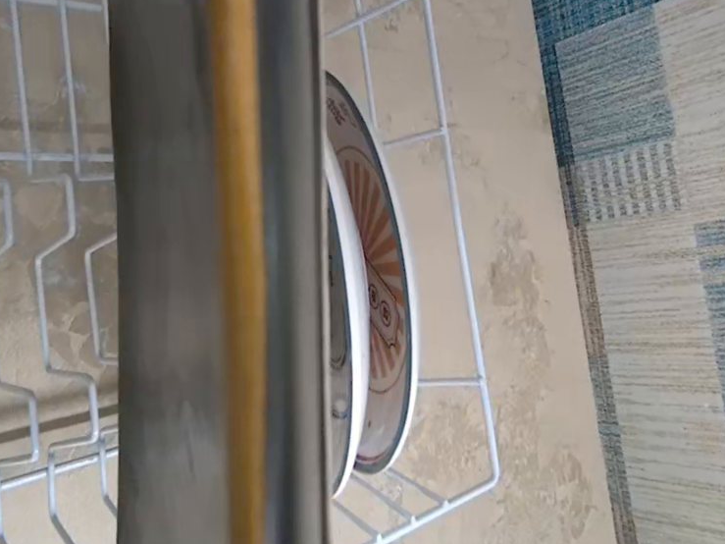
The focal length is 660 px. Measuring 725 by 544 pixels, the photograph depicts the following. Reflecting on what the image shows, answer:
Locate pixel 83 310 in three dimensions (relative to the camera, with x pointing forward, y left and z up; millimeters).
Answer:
(355, 157, -20)

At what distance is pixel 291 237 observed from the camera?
2.77 inches

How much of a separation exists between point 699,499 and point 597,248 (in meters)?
0.26

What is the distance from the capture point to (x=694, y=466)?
28.44 inches

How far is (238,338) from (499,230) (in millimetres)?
585

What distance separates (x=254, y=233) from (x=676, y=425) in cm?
75.5

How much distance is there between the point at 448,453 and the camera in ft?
1.83

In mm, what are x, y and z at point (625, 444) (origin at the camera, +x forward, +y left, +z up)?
(773, -285, -176)

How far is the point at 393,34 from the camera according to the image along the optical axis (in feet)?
1.82

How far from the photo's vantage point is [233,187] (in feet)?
0.22

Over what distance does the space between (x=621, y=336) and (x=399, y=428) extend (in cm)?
53.9

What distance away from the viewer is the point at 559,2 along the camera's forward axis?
30.09 inches

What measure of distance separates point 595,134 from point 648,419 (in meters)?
0.29

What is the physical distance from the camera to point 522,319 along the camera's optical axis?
647 millimetres

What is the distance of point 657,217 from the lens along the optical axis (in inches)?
28.26

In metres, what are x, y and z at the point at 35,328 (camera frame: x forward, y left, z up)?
(0.337, 0.175, -0.028)

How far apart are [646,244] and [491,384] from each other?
10.01 inches

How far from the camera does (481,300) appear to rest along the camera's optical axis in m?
0.60
